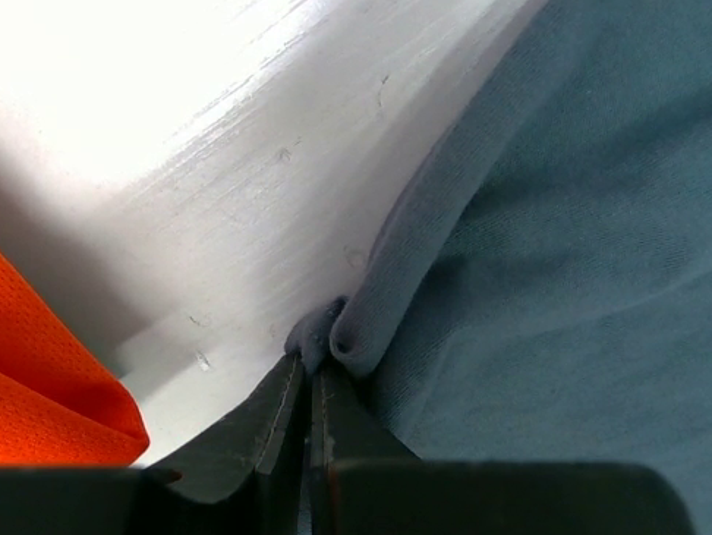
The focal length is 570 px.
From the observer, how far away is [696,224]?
0.445 ft

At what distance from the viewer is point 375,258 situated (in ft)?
0.42

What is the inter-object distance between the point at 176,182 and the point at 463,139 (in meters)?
0.06

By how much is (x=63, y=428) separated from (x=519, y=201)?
10.8cm

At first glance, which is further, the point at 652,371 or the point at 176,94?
the point at 652,371

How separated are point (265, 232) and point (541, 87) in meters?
0.07

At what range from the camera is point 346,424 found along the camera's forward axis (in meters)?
0.10

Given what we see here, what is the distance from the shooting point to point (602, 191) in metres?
0.13

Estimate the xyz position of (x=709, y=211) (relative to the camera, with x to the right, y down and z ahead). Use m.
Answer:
(0.081, -0.013, 0.135)

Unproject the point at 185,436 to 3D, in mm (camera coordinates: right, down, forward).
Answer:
(-49, 49, 161)

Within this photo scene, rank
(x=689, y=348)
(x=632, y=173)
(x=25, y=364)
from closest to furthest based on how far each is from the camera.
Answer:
(x=25, y=364)
(x=632, y=173)
(x=689, y=348)

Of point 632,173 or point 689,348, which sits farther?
point 689,348

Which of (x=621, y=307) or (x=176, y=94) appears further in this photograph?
(x=621, y=307)

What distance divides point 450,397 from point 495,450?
2.5cm

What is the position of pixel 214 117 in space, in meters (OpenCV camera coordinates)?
(-0.030, -0.032, 0.123)

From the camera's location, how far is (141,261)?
0.450 ft

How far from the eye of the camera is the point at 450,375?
0.15 metres

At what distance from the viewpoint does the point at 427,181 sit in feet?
0.40

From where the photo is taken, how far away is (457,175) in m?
0.12

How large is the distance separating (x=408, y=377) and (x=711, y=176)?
0.08 meters

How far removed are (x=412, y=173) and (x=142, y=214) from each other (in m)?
0.06

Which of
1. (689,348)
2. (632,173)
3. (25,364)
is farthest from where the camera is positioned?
(689,348)

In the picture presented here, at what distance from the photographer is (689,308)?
0.15 m
